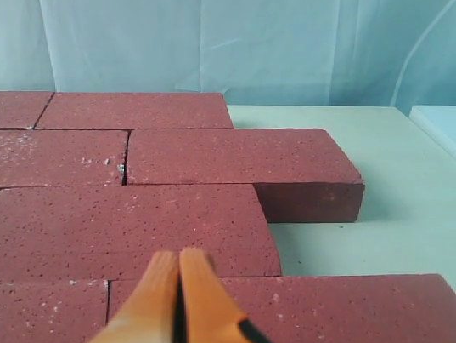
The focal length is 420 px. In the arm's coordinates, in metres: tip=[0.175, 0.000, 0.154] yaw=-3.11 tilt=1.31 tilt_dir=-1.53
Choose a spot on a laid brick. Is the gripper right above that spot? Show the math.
Laid brick: at (64, 233)
Where the gripper would land: below the image
Offset right in the image ≈ -0.094 m
Offset up in the image ≈ 0.164 m
Image right, in the arm's axes = (cos(yaw), sin(yaw)) = (cos(-3.11), sin(-3.11)) = (-1.000, -0.032)
Image up, in the arm's axes = (-sin(yaw), cos(yaw)) = (0.032, -1.000)
Move = offset right × image right + offset up × image up = -0.094 × (-1.000, -0.032) + 0.164 × (0.032, -1.000) = (0.099, -0.161) m
Goal = tip + move = (0.175, 0.000) + (0.099, -0.161) = (0.274, -0.161) m
Length of the move = √(0.099² + (-0.161)²) = 0.189 m
Lined up (within 0.02 m)? 0.189 ≥ 0.02, so no
